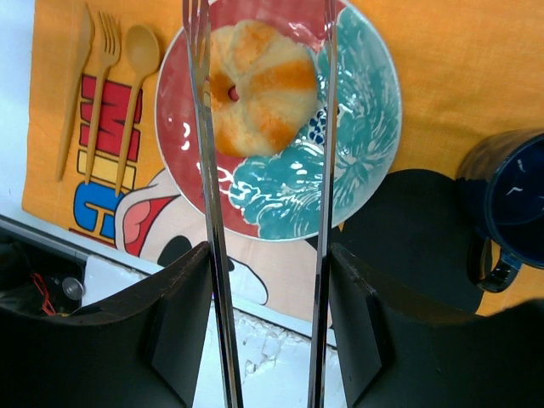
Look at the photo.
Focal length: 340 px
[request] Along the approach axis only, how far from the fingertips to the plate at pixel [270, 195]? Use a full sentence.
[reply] Along where the gripper points, the separation between its tips and the plate is 130mm.
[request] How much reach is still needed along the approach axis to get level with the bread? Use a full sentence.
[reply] The fingertips would draw level with the bread after a forward move of 149mm.
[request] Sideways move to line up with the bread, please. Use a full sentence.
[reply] The lateral shift required before the jaws line up with the bread is 5mm to the left.
